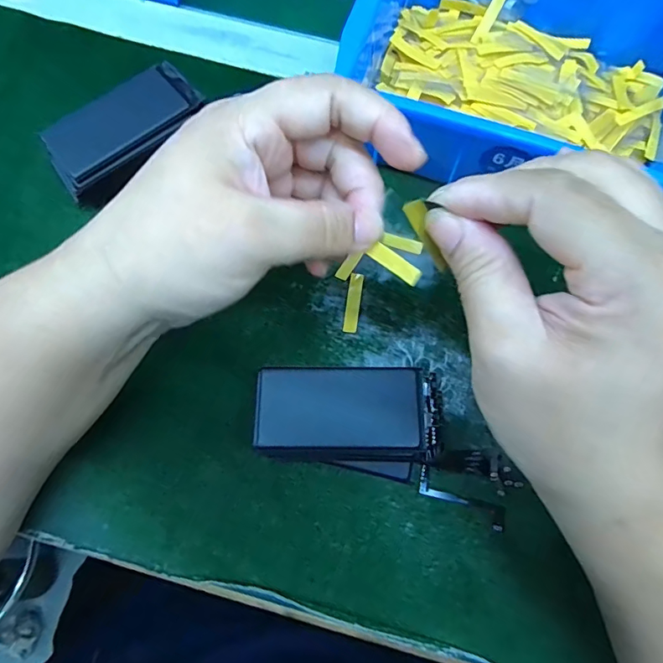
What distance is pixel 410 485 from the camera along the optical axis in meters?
0.23

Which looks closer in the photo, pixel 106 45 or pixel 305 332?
pixel 305 332

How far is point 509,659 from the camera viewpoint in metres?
0.22

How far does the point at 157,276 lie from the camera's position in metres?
0.15

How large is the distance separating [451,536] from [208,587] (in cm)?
11.8

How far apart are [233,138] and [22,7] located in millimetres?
307

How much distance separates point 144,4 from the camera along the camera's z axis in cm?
32.3

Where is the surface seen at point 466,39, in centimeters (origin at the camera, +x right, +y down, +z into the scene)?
(8.4, -18.3, 28.2)

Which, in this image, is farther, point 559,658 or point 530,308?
point 559,658

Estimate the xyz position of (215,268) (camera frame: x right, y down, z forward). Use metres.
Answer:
(-0.036, -0.020, 0.147)

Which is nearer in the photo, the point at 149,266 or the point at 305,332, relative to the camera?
the point at 149,266

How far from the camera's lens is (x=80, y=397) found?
0.18 meters

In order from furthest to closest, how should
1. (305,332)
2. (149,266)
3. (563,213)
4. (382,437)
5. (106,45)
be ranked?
(106,45) > (305,332) > (382,437) > (149,266) > (563,213)

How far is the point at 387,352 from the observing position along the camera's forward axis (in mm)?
254

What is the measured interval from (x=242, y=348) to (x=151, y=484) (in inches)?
3.17

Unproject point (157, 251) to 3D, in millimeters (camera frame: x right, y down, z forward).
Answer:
(-54, -25, 145)

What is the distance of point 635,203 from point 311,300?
17.0 centimetres

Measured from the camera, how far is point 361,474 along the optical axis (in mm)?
236

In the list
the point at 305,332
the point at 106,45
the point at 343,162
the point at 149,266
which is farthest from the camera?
the point at 106,45

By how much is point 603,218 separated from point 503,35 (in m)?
0.23

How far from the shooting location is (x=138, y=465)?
239 millimetres

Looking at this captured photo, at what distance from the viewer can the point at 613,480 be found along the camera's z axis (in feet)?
0.43

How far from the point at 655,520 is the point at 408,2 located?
32.0cm
